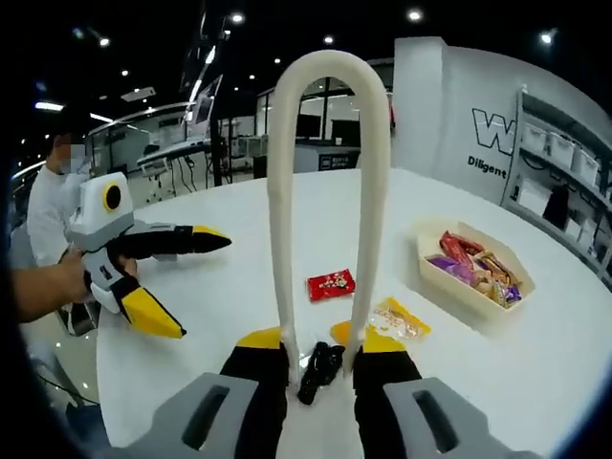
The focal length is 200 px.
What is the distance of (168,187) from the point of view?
287.7 centimetres

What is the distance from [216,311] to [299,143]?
7.876 feet

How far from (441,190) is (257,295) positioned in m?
0.744

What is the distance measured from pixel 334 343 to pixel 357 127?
343.5 cm

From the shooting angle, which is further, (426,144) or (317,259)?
(426,144)

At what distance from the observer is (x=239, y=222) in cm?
32.3

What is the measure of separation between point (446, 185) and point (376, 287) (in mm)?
807

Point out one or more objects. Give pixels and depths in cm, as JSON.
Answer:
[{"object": "hexagonal tray", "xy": [449, 282], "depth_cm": 17.4}, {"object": "yellow packet", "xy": [400, 319], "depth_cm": 16.6}, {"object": "red packet", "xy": [331, 284], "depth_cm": 19.4}, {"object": "small black wrapped snack", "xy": [319, 371], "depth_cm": 11.7}]

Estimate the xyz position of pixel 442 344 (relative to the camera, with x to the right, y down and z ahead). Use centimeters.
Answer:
(11.3, 9.5, 13.8)

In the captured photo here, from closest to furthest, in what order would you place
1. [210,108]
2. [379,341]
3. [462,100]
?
1. [379,341]
2. [210,108]
3. [462,100]

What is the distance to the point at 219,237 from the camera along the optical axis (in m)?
0.209

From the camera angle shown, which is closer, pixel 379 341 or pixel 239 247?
pixel 379 341

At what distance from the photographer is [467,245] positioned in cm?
26.1

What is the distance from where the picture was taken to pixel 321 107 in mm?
3766

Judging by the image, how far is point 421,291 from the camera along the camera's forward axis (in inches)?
7.92

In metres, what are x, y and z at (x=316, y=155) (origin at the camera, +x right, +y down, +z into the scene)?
(-0.002, -0.906, 2.056)

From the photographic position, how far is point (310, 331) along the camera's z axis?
0.514 ft

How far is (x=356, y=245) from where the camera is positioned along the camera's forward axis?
27.9cm
